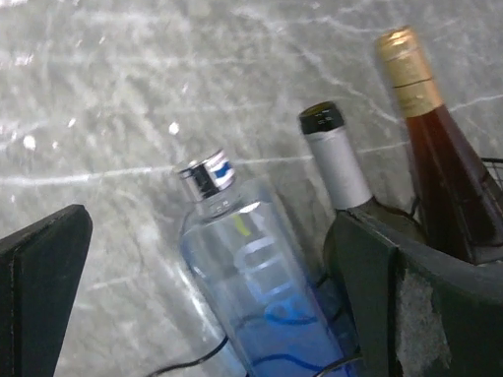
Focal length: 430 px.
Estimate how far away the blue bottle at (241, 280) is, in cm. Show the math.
Actual size ≈ 6.0 cm
Endpoints: (206, 299), (296, 252)
Size in pixels = √((296 − 206)² + (299 − 252)²) = 102 px
Depth = focal length × actual size ÷ size in pixels = 430 × 6.0 ÷ 102 = 25.3 cm
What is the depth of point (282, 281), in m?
0.248
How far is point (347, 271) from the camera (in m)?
0.136
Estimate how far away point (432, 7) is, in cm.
36.6
